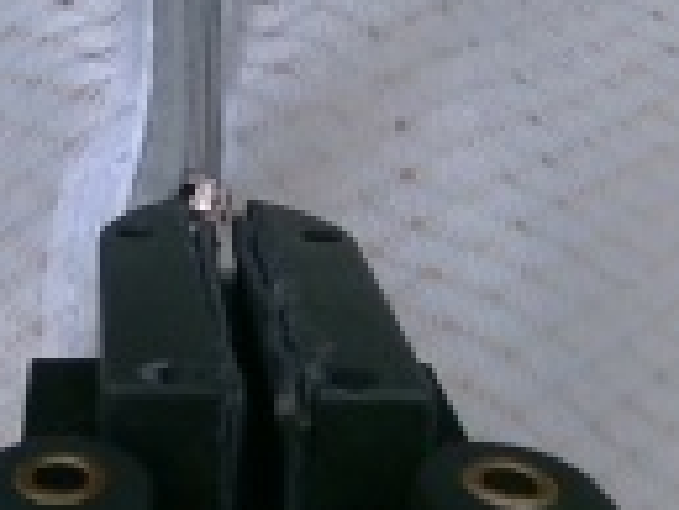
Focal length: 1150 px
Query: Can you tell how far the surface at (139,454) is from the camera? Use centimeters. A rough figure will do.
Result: 7 cm
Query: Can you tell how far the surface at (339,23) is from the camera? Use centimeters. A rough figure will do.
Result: 17 cm
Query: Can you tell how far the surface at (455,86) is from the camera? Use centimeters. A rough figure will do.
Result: 17 cm
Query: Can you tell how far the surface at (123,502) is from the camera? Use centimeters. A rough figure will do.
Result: 7 cm
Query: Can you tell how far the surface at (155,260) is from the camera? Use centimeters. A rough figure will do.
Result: 9 cm
